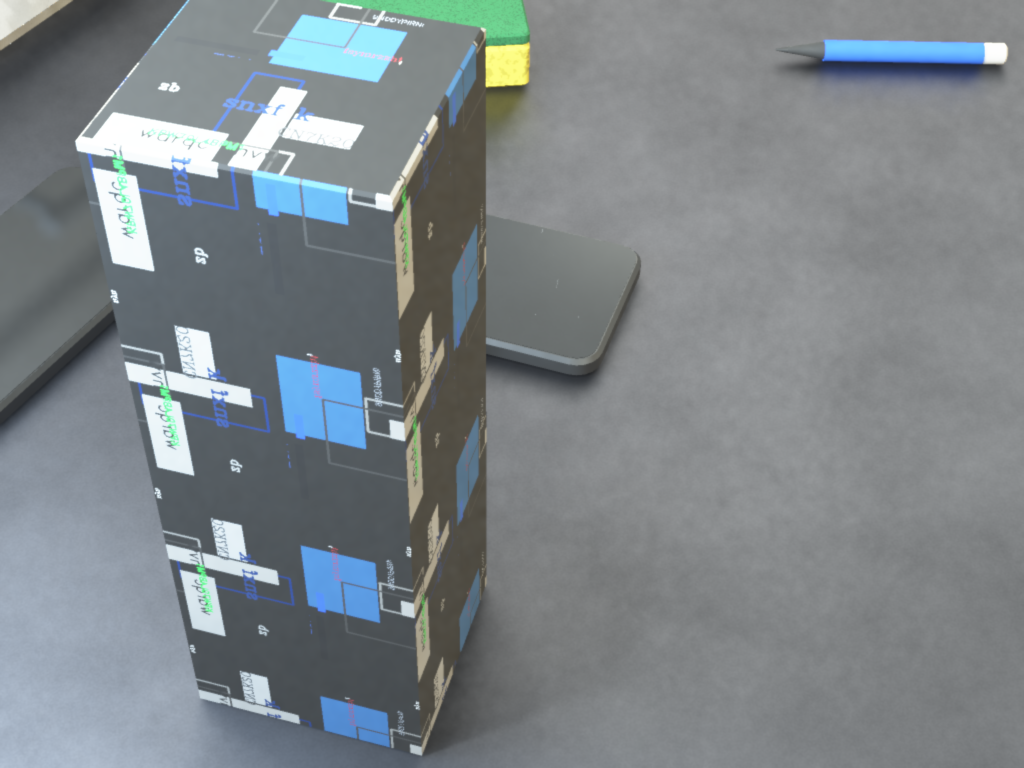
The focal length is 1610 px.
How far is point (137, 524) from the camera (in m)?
0.531
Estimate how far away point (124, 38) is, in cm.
73.3
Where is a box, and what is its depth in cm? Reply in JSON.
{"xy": [308, 346], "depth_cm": 36.1}
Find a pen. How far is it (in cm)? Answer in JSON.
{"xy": [902, 51], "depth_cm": 71.9}
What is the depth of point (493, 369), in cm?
58.4
